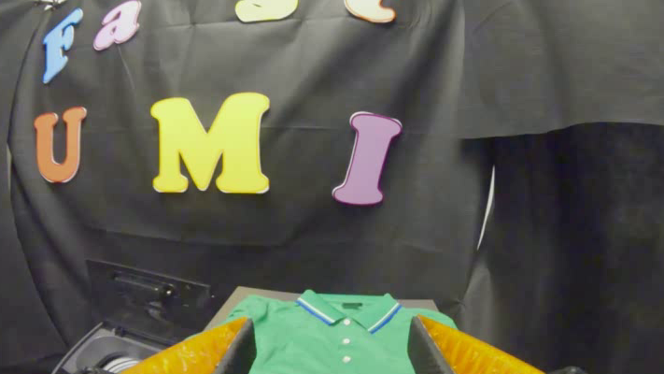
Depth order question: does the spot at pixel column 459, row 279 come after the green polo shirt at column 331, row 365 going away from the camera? Yes
